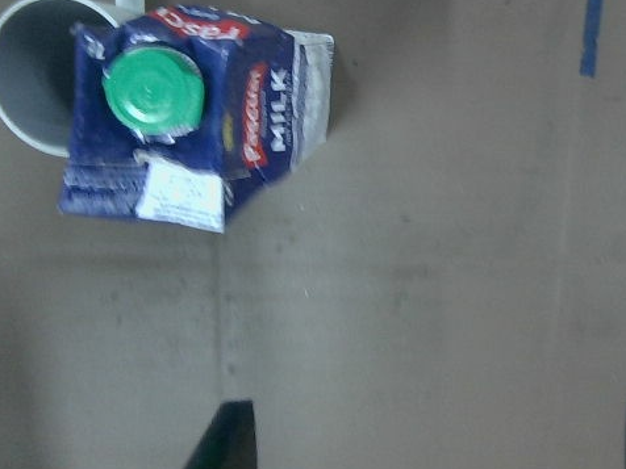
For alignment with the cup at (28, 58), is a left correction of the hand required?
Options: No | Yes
Yes
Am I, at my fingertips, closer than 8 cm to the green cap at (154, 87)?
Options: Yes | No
No
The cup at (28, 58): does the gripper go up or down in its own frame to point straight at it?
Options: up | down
up
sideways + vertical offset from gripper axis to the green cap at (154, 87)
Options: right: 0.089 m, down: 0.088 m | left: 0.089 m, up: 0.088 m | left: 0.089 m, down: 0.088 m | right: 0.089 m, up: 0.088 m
left: 0.089 m, up: 0.088 m
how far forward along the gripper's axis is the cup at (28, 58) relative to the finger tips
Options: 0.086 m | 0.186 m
0.186 m
